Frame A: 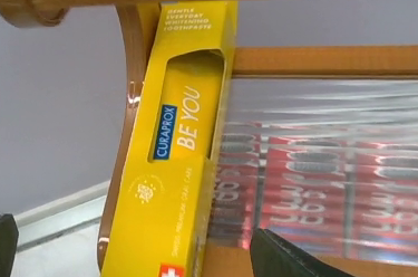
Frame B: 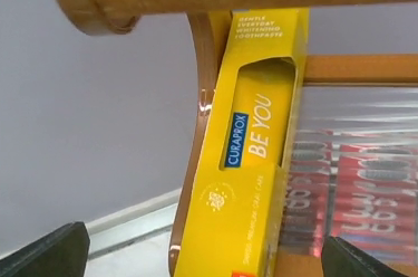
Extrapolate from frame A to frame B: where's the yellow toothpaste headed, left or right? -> right
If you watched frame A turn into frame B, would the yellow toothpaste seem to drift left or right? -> right
